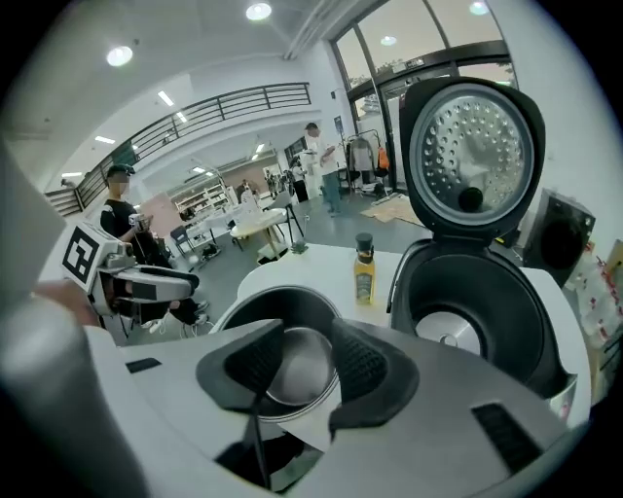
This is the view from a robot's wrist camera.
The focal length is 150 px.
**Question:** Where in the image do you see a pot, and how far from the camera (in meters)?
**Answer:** (285, 314), 0.3 m

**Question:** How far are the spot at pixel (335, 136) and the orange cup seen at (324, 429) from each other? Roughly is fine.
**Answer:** Not in the image

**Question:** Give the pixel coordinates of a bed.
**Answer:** Not in this picture

